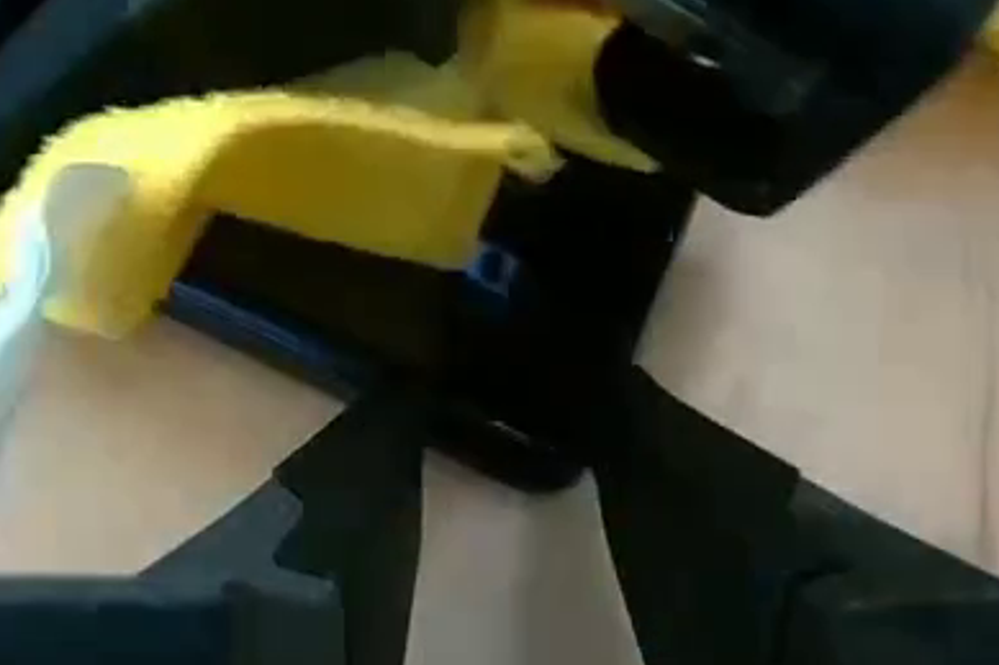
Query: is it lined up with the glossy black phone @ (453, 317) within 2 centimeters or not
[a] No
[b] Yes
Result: b
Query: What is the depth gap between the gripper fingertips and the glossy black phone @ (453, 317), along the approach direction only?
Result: 1.4 centimeters.
